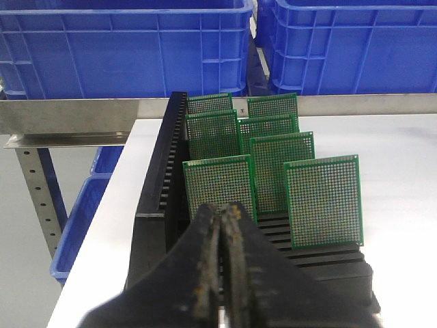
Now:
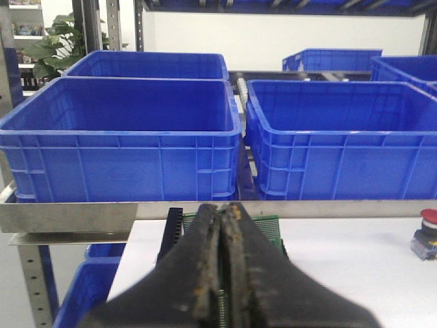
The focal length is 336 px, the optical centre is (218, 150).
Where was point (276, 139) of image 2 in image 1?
[295, 18]
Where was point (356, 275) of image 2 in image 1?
[380, 163]
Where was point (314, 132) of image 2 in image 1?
[339, 8]
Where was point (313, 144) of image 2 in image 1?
[336, 24]
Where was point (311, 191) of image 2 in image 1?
[331, 85]
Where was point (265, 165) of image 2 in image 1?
[280, 55]
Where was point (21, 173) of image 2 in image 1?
[6, 64]
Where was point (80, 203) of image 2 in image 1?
[75, 100]
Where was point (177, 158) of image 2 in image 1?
[179, 45]
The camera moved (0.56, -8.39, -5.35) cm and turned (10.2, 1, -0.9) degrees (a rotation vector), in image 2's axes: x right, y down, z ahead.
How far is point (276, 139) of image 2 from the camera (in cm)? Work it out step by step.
Same point in image 1: (295, 18)
Lens distortion: small
Corrected for the turn = (295, 18) rotated by (-10.2, -1, 0.9) degrees = (287, 85)
Shift in y = 85 − 139 = -54 px
Pixels from centre = 85 − 150 = -65 px
Depth = (focal length × move down − pixels from centre × move ahead) / shift = (336 × (-8.39) − (-65) × (-5.35)) / (-54) = (-2819.04 − 347.75) / (-54) = -3166.79 / (-54) = 58.6 cm
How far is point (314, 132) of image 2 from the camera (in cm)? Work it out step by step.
Same point in image 1: (339, 8)
Lens distortion: small
Corrected for the turn = (339, 8) rotated by (-10.2, -1, 0.9) degrees = (328, 77)
Shift in y = 77 − 132 = -55 px
Pixels from centre = 77 − 150 = -73 px
Depth = (focal length × move down − pixels from centre × move ahead) / shift = (336 × (-8.39) − (-73) × (-5.35)) / (-55) = (-2819.04 − 390.55) / (-55) = -3209.59 / (-55) = 58.4 cm
